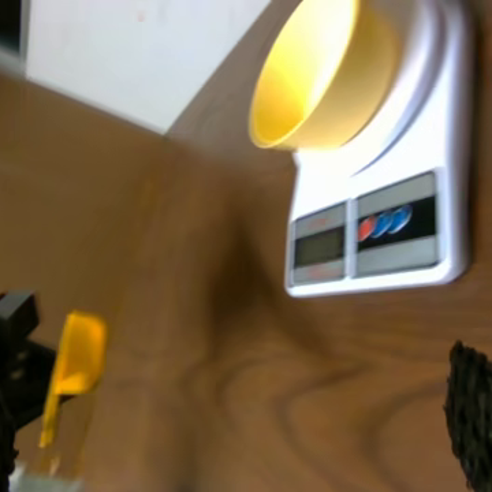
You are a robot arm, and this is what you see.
(1) Is the scale at pixel (377, 217)'s pixel x-coordinate greater than half the image width?
Solution: Yes.
(2) Is the pixel column number of the scale at pixel (377, 217) lower than that of the image's centre column?
Solution: No.
